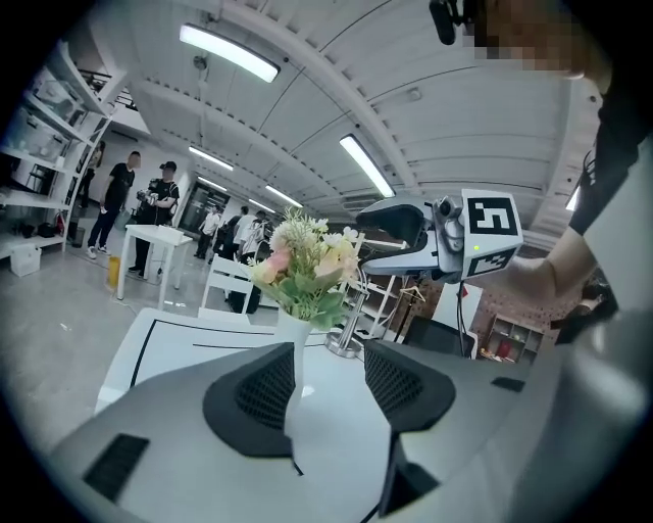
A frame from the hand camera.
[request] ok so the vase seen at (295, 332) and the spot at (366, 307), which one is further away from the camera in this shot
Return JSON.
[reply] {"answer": "spot at (366, 307)"}
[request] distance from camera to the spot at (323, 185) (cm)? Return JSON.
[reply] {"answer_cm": 340.2}
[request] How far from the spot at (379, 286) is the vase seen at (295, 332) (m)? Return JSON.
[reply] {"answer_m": 2.811}
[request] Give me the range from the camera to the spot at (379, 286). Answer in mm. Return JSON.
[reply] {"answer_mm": 2810}
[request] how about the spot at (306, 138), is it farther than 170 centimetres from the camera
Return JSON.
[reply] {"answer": true}
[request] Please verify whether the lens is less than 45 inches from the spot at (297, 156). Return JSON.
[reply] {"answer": false}
